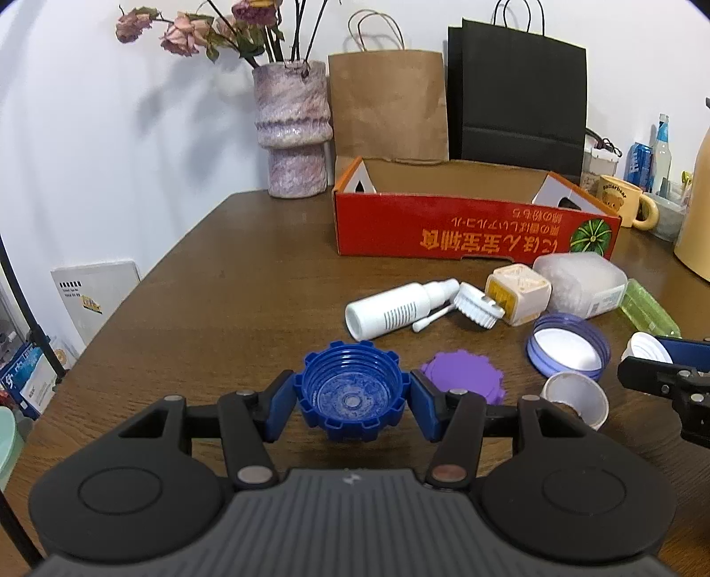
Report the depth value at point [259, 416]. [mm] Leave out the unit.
100

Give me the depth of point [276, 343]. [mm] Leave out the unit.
242

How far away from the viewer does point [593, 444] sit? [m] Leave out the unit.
0.058

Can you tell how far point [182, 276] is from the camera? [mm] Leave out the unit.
339

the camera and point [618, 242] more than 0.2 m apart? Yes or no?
Yes

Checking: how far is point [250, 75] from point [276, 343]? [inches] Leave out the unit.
22.6

